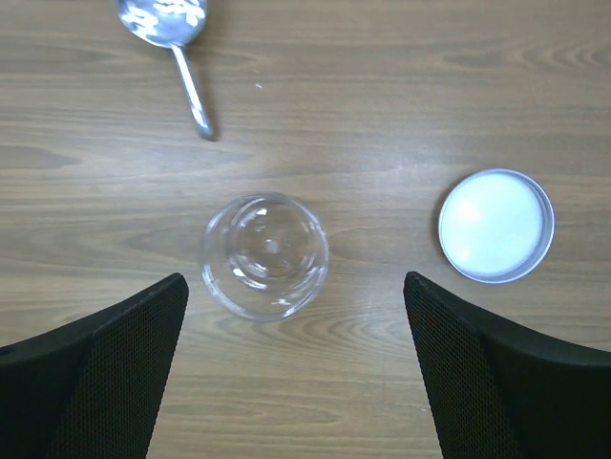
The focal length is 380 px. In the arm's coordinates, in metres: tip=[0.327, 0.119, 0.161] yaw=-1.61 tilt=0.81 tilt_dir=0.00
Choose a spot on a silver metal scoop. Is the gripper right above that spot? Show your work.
Silver metal scoop: pixel (166, 23)
Spot straight below the gripper: (308, 245)
Gap right in the image: about -0.093 m
Gap up in the image: about 0.155 m
Image right, in the arm's axes = (cos(yaw), sin(yaw)) = (cos(-1.61), sin(-1.61)) = (-0.039, -0.999)
Image up, in the arm's axes = (-sin(yaw), cos(yaw)) = (0.999, -0.039)
Move = gap right * image right + gap up * image up = -0.093 * (-0.039, -0.999) + 0.155 * (0.999, -0.039) = (0.158, 0.087) m
Goal = tip + move = (0.327, 0.119) + (0.158, 0.087) = (0.485, 0.206) m
Distance to move = sqrt(0.158^2 + 0.087^2) = 0.180 m
Lined up (within 0.02 m)? 0.180 >= 0.02, so no
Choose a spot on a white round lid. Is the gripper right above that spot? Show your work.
White round lid: pixel (497, 215)
Spot straight below the gripper: (308, 245)
Gap right in the image: about 0.147 m
Gap up in the image: about 0.022 m
Image right, in the arm's axes = (cos(yaw), sin(yaw)) = (cos(-1.61), sin(-1.61)) = (-0.039, -0.999)
Image up, in the arm's axes = (-sin(yaw), cos(yaw)) = (0.999, -0.039)
Move = gap right * image right + gap up * image up = 0.147 * (-0.039, -0.999) + 0.022 * (0.999, -0.039) = (0.016, -0.148) m
Goal = tip + move = (0.327, 0.119) + (0.016, -0.148) = (0.343, -0.029) m
Distance to move = sqrt(0.016^2 + (-0.148)^2) = 0.149 m
Lined up (within 0.02 m)? 0.149 >= 0.02, so no
